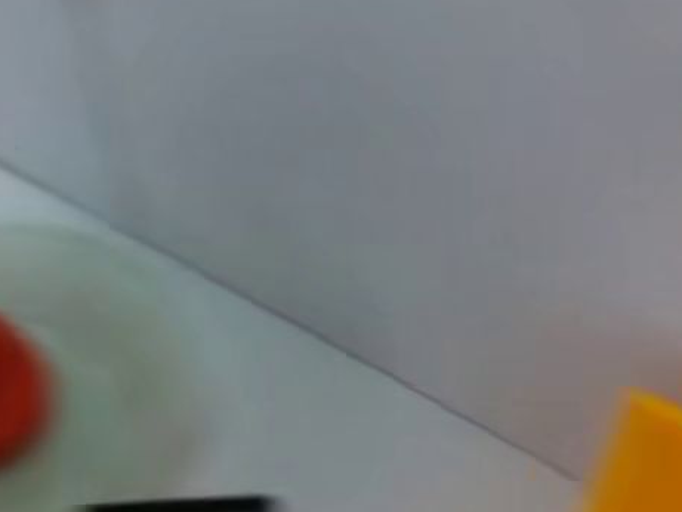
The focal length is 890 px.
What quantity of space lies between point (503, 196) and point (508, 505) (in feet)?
0.545

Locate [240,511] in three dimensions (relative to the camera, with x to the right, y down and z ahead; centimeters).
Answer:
(-3.9, 9.8, 34.7)

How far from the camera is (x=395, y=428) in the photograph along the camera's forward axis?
0.491 m

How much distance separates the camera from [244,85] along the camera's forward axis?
1.436 ft

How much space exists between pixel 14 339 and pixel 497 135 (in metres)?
0.280

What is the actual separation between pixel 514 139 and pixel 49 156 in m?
0.347

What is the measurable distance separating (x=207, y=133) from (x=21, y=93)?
161mm

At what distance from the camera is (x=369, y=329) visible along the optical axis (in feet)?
1.654

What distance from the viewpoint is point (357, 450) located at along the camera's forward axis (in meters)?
0.479

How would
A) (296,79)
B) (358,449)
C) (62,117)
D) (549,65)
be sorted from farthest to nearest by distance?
1. (62,117)
2. (358,449)
3. (296,79)
4. (549,65)

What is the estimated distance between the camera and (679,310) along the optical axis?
1.243 ft

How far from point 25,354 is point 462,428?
0.239 meters

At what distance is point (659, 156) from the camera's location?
0.343m

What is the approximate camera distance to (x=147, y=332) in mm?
526

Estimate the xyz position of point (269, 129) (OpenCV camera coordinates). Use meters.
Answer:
(-0.036, -0.064, 0.448)

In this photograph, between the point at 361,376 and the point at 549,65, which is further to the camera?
the point at 361,376

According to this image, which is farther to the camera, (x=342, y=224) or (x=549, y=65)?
(x=342, y=224)

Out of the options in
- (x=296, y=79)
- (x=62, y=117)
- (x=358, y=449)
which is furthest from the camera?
(x=62, y=117)

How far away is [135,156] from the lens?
53.2cm

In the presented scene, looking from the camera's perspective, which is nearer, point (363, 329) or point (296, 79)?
point (296, 79)

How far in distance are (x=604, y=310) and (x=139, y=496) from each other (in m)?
0.242

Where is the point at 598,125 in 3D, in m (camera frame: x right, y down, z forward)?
(0.099, -0.050, 0.347)

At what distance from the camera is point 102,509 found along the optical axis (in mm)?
344
